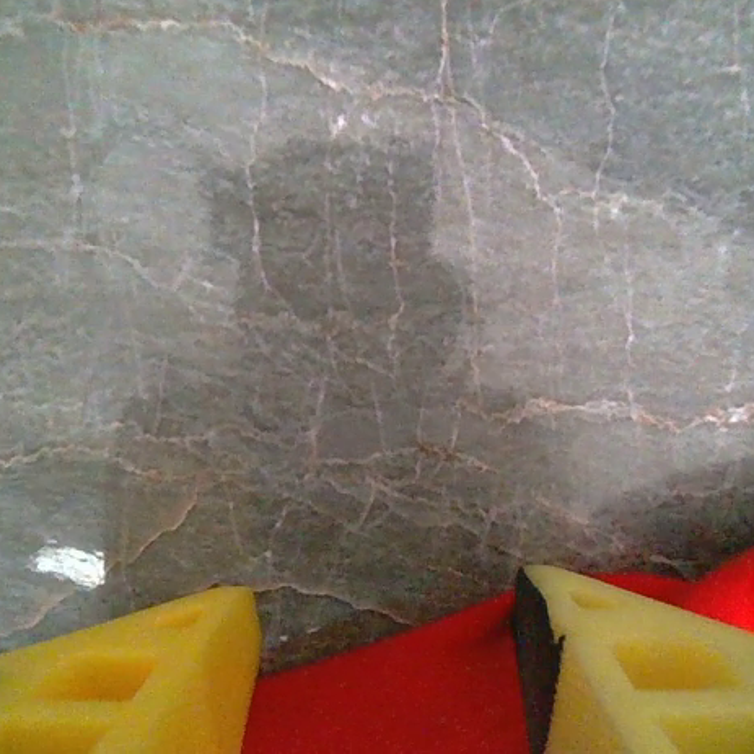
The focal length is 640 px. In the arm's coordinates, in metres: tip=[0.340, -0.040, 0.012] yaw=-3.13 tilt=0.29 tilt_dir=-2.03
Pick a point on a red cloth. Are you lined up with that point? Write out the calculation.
Red cloth: at (435, 688)
Where the gripper would land: (381, 595)
Gap right in the image ≈ 0.008 m
Gap up in the image ≈ -0.014 m
Image right, in the arm's axes = (cos(yaw), sin(yaw)) = (cos(-3.13), sin(-3.13)) = (-1.000, -0.012)
Image up, in the arm's axes = (-sin(yaw), cos(yaw)) = (0.012, -1.000)
Move = gap right · image right + gap up · image up = 0.008 · (-1.000, -0.012) + (-0.014) · (0.012, -1.000) = (-0.008, 0.014) m
Target = tip + move = (0.340, -0.040) + (-0.008, 0.014) = (0.332, -0.026) m
Length of the move = √((-0.008)² + 0.014²) = 0.016 m
Lined up (within 0.02 m)? 0.016 < 0.02, so yes
